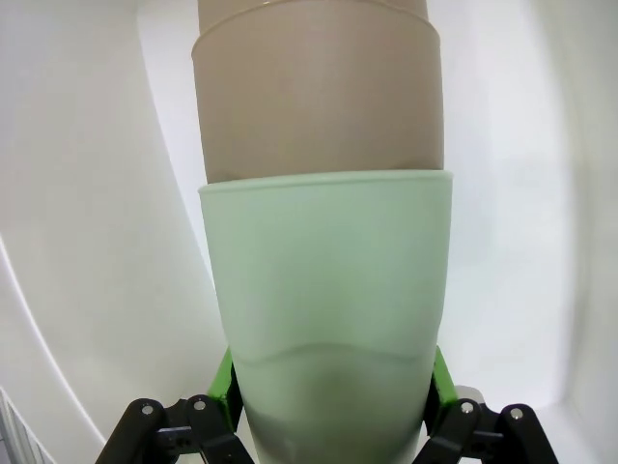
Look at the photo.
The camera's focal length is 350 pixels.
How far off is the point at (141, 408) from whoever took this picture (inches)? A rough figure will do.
The point at (141, 408) sits about 3 in away.
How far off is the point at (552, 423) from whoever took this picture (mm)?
Approximately 247 mm.
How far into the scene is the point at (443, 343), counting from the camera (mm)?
Maybe 273 mm.
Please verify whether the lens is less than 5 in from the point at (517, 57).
no
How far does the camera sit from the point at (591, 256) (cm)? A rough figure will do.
Depth: 27 cm.
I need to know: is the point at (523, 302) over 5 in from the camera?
yes
